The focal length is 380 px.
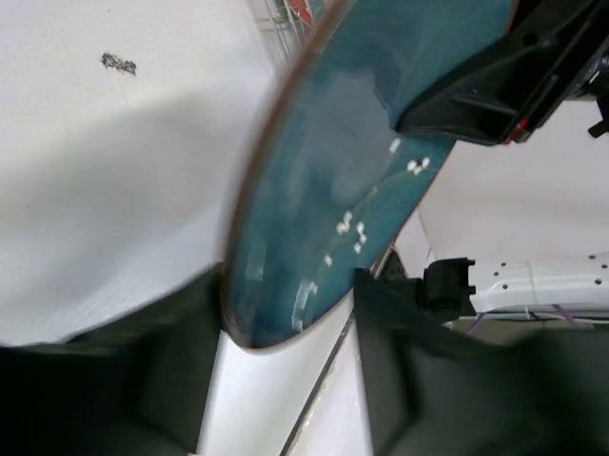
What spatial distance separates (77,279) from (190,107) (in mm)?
186

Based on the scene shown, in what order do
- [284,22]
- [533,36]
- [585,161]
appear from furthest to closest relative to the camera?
1. [585,161]
2. [284,22]
3. [533,36]

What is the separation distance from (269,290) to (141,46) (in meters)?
0.27

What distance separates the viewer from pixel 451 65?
8.02 inches

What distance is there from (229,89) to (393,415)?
384 millimetres

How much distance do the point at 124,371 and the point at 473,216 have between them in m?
0.84

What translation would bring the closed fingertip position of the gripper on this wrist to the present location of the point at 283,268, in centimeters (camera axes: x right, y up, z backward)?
(-0.2, 0.2, 0.1)

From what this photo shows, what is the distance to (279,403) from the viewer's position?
0.39m

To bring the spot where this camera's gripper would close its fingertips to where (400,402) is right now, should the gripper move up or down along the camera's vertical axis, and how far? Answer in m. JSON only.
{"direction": "down", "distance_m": 0.017}

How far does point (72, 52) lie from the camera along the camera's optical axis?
10.35 inches

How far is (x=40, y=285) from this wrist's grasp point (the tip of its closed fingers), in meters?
0.17

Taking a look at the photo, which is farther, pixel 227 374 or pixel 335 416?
pixel 335 416

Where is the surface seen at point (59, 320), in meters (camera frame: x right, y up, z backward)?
(-0.153, -0.056, -0.230)

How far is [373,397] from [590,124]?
0.75 metres

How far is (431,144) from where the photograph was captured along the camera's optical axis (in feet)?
0.82

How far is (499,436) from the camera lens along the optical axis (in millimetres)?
43

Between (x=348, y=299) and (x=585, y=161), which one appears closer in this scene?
(x=348, y=299)

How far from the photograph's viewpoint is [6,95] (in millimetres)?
225

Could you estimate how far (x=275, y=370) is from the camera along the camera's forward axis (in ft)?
1.28

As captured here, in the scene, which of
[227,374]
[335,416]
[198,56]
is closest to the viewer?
[227,374]

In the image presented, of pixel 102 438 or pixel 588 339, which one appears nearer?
pixel 588 339

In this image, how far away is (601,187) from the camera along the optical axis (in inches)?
26.54

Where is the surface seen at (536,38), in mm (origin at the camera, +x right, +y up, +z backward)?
(123, 103, -196)

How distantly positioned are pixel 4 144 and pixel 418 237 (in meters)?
0.75

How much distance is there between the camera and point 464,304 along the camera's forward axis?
52.6 cm

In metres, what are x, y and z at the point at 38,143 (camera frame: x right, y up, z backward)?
(-0.170, 0.056, -0.236)

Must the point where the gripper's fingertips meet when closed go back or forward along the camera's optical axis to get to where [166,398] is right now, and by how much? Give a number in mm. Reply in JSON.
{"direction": "back", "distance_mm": 65}
